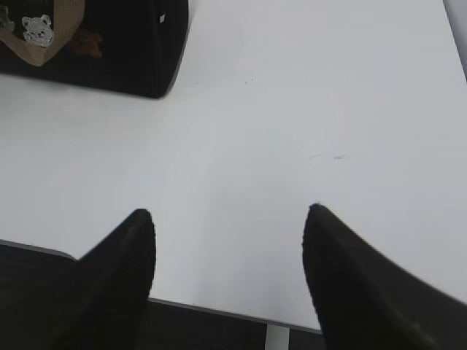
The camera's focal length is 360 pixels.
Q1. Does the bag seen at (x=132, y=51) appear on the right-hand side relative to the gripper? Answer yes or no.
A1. no

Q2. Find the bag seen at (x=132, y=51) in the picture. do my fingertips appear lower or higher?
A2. Lower.

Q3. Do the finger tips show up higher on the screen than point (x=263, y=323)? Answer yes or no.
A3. Yes.

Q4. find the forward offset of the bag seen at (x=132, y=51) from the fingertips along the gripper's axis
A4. About 31.6 centimeters.

